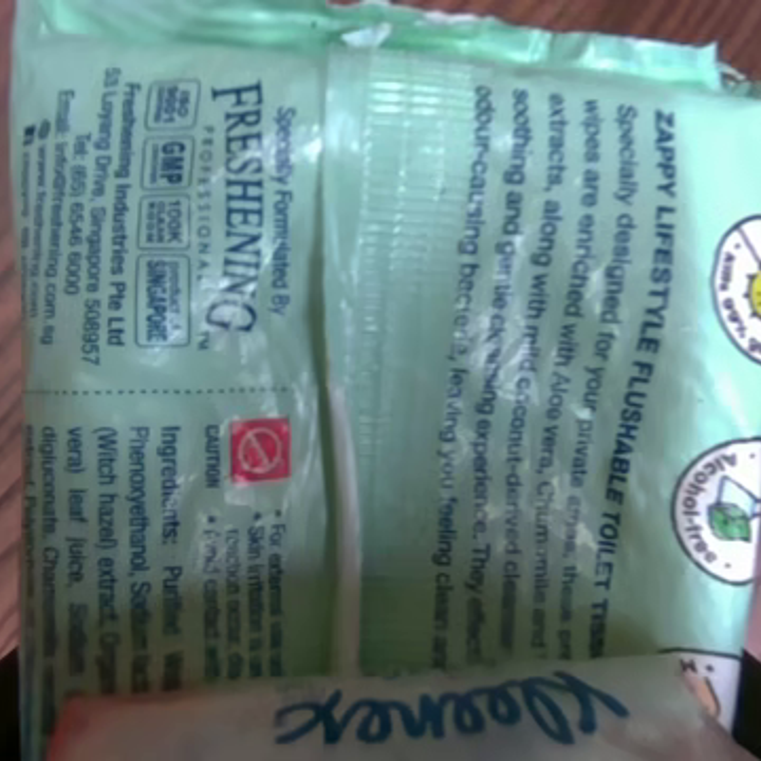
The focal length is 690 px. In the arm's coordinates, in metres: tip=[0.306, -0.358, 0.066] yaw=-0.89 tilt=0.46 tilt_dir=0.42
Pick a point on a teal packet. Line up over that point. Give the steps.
Teal packet: pixel (409, 229)
Where the gripper would land: (320, 519)
Error right in the image: about -0.001 m
Error up in the image: about 0.046 m
Image right, in the arm's axes = (cos(yaw), sin(yaw)) = (cos(-0.89), sin(-0.89)) = (0.629, -0.777)
Image up, in the arm's axes = (-sin(yaw), cos(yaw)) = (0.777, 0.629)
Move = error right * image right + error up * image up = -0.001 * (0.629, -0.777) + 0.046 * (0.777, 0.629) = (0.035, 0.030) m
New position = tip + move = (0.306, -0.358) + (0.035, 0.030) = (0.341, -0.328) m
Distance to move = sqrt(0.035^2 + 0.030^2) = 0.046 m
Lined up before the move (within 0.02 m)? 0.046 >= 0.02, so no
